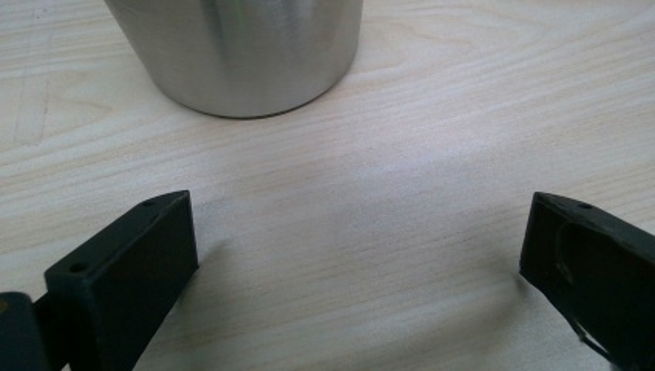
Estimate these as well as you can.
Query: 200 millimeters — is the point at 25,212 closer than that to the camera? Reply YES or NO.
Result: YES
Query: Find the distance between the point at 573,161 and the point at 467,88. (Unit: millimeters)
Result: 46 millimeters
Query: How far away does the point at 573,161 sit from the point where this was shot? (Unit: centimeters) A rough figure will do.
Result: 12 centimeters
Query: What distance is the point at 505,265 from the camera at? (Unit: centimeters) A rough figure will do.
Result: 10 centimeters
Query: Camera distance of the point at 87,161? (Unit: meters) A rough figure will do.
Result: 0.11 meters
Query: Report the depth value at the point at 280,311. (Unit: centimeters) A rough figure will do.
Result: 9 centimeters
